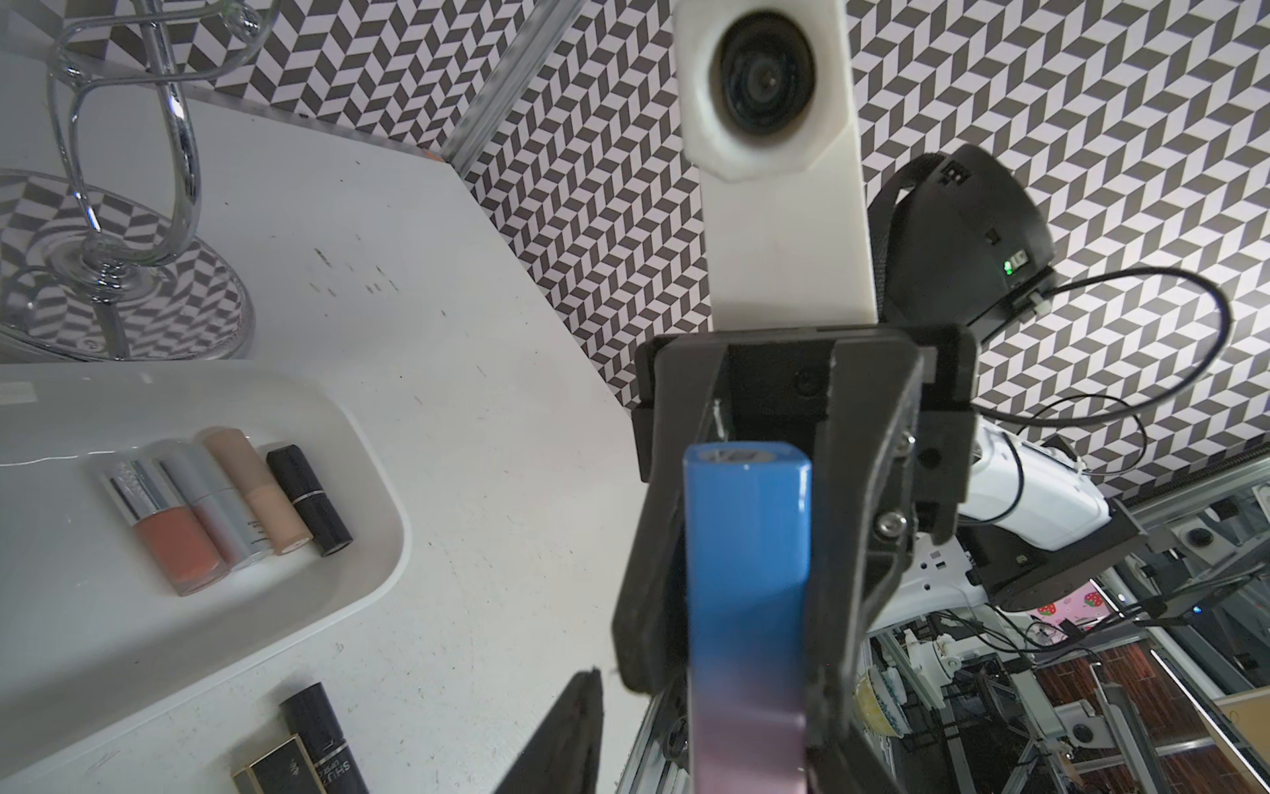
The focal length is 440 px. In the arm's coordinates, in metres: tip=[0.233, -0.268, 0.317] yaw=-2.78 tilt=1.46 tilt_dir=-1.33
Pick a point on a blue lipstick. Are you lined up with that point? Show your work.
Blue lipstick: pixel (746, 550)
Going straight down, the gripper lands at: (674, 678)
Gap right in the image: about -0.015 m (measured parallel to the ground, though from here the point appears right of the landing spot)
Gap up in the image: about 0.007 m
Image right, in the arm's axes = (cos(yaw), sin(yaw)) = (cos(-2.78), sin(-2.78)) = (-0.935, -0.354)
Image up, in the arm's axes = (-sin(yaw), cos(yaw)) = (0.354, -0.935)
Move = gap right * image right + gap up * image up = -0.015 * (-0.935, -0.354) + 0.007 * (0.354, -0.935) = (0.017, -0.001) m
Target = tip + move = (0.233, -0.268) + (0.017, -0.001) = (0.250, -0.269) m
Length of the move = sqrt(0.017^2 + (-0.001)^2) = 0.017 m
Lined up (within 0.02 m)? 0.017 < 0.02, so yes
